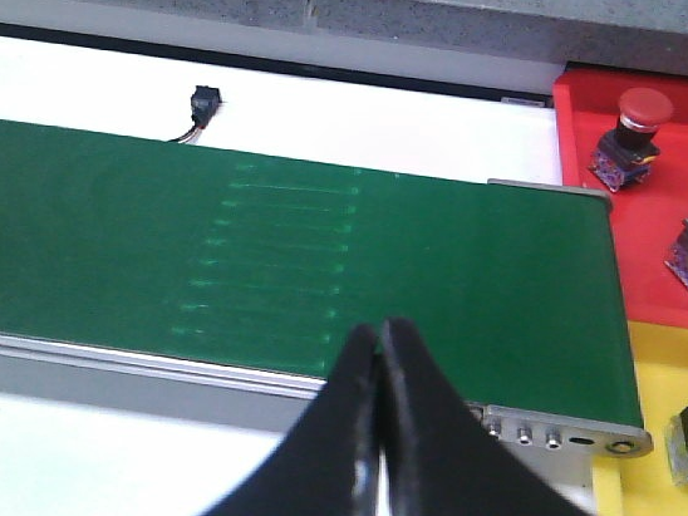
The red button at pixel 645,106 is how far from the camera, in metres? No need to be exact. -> 0.44m
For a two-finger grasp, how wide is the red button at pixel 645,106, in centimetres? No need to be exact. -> 4cm
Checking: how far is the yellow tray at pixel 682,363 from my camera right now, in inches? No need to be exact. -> 15in
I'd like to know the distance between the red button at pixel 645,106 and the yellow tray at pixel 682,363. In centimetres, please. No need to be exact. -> 18cm
